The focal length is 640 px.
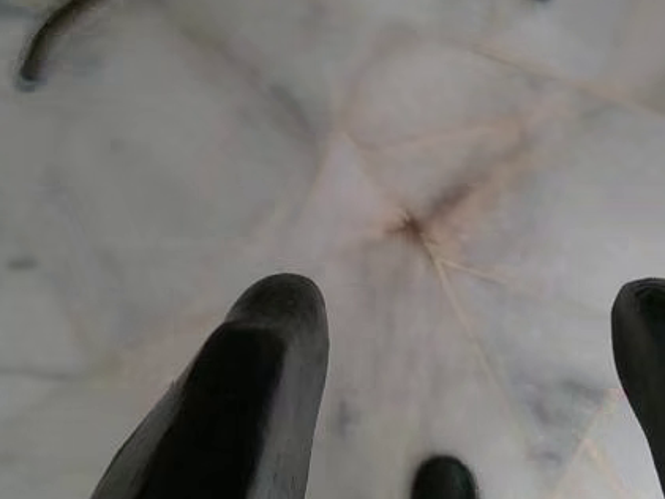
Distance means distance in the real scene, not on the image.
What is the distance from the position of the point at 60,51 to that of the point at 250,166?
0.319 metres

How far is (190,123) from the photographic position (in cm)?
80.8

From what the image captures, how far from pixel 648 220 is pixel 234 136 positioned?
19.10 inches

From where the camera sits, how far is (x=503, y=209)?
68.1 centimetres

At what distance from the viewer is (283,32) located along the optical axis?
2.640 feet

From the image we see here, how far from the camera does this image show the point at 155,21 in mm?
845

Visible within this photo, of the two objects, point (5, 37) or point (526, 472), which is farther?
point (5, 37)

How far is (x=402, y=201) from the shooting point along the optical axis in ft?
2.310

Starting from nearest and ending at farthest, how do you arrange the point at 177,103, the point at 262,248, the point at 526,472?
the point at 526,472
the point at 262,248
the point at 177,103

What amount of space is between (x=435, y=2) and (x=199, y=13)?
305 mm

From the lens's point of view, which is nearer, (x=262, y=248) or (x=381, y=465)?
(x=381, y=465)

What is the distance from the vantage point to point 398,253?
69.2 cm

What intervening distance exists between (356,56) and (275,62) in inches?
4.07

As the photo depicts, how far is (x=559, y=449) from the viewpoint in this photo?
62.1 centimetres

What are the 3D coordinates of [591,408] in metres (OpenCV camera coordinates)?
(0.264, 0.161, 0.624)

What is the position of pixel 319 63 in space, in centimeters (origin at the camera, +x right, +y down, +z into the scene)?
(-1.4, -22.6, 77.9)

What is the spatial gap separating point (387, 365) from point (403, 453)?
0.092m

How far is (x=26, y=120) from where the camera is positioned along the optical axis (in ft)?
2.792

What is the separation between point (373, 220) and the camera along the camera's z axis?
0.706 meters

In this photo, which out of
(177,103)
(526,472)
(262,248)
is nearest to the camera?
(526,472)

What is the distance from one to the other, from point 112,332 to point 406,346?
351mm

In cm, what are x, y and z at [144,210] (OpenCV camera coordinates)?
(-22.8, -4.7, 79.6)
